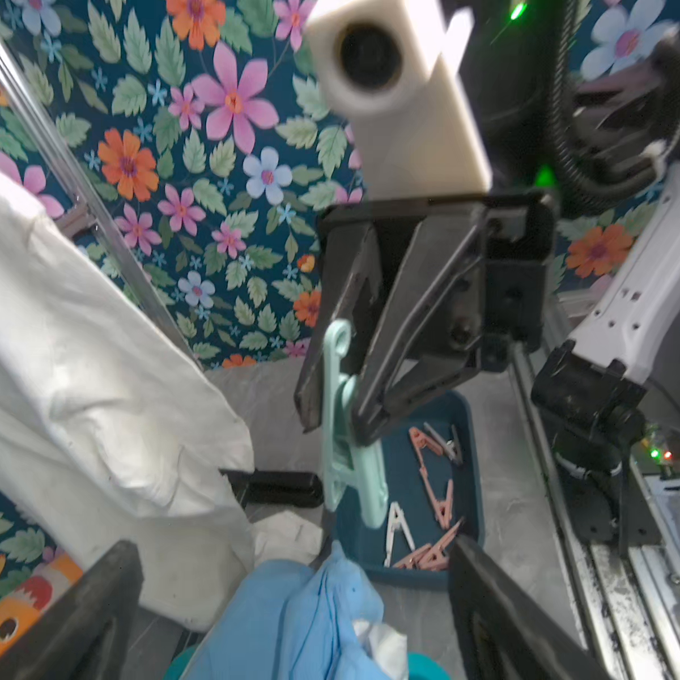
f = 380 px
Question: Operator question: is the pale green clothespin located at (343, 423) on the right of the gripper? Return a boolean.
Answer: true

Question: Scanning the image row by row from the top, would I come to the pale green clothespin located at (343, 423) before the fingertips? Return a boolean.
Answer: true

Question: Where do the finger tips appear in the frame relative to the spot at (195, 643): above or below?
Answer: above

